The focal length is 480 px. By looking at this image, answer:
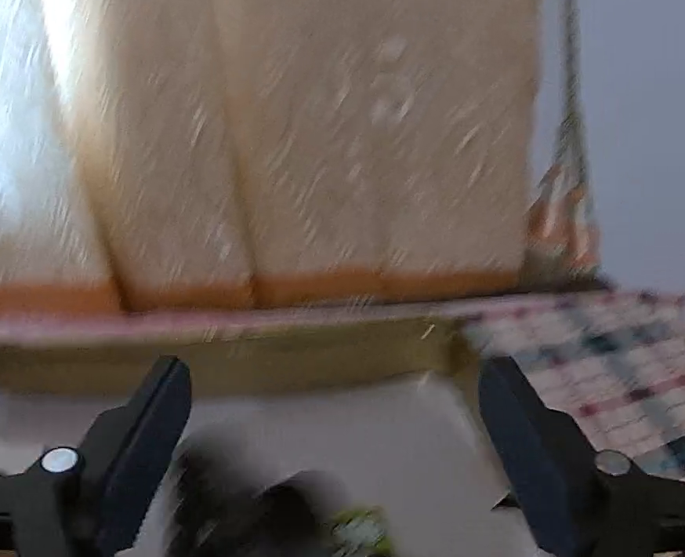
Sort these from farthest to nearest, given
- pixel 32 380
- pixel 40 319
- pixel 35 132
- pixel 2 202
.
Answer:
pixel 40 319, pixel 2 202, pixel 35 132, pixel 32 380

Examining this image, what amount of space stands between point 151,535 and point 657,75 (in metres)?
0.522

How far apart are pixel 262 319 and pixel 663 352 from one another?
285 millimetres

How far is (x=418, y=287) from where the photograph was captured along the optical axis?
1.182 feet

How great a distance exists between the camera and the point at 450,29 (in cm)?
26.5

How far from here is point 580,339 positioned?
0.986ft

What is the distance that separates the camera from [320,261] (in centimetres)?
33.6

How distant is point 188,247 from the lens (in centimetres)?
32.0

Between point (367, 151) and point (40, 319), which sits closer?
point (367, 151)

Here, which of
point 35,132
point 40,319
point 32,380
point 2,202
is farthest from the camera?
point 40,319

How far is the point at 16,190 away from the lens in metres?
0.275

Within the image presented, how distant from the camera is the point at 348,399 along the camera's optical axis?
0.249 m

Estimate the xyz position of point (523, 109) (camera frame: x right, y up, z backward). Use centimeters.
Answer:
(12.4, 11.3, -29.7)

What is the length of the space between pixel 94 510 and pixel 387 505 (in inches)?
5.89

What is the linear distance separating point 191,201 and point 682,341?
0.360 m

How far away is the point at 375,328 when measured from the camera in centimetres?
25.1

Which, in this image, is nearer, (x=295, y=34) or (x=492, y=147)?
(x=295, y=34)

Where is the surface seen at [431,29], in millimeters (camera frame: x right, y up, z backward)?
(56, 151, -264)

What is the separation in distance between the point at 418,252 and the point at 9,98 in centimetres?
30.5

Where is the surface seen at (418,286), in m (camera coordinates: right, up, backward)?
(0.057, -0.007, -0.360)

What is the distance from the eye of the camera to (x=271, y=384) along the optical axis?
0.825 feet

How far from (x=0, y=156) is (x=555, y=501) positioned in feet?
1.146

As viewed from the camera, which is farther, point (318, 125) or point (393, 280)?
point (393, 280)
